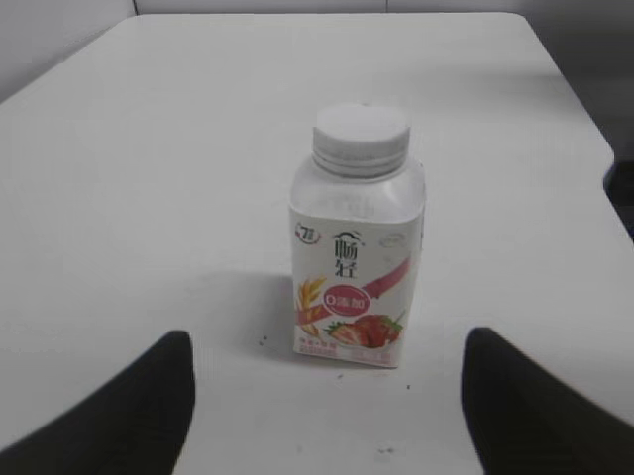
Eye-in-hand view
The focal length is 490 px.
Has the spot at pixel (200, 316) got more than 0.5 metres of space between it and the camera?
Nope

